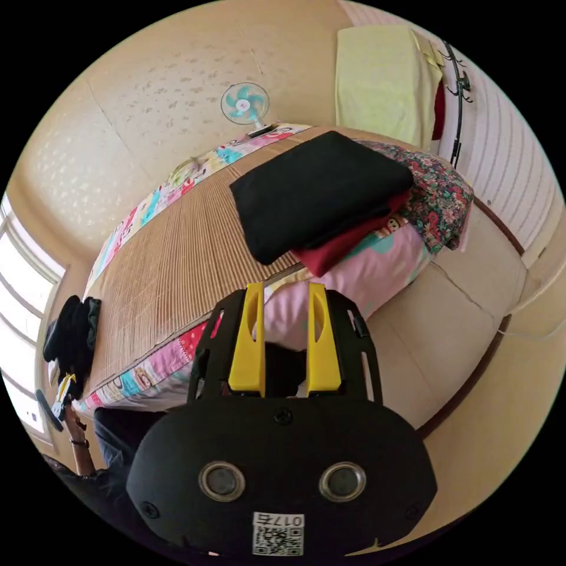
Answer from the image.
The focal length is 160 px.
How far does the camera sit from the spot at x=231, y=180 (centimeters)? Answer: It's roughly 56.8 cm from the lens.
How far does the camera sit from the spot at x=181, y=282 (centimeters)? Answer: It's roughly 34.9 cm from the lens.
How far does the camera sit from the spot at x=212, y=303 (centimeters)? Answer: It's roughly 29.9 cm from the lens.
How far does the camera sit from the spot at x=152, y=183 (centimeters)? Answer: It's roughly 101.4 cm from the lens.
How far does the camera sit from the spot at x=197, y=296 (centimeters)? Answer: It's roughly 31.4 cm from the lens.
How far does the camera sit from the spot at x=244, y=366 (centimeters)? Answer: It's roughly 6.6 cm from the lens.
